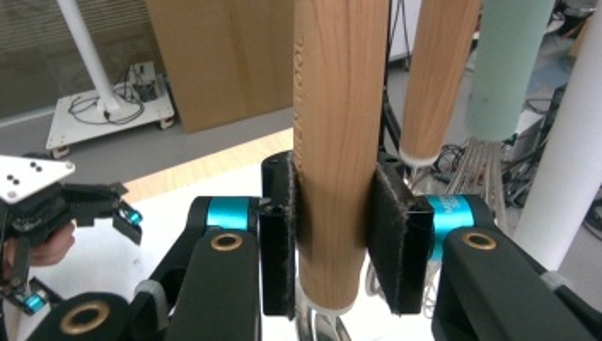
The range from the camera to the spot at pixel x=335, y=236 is 9 centimetres.
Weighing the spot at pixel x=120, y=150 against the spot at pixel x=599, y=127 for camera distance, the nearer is the spot at pixel x=599, y=127.
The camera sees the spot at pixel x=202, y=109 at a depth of 199 centimetres.
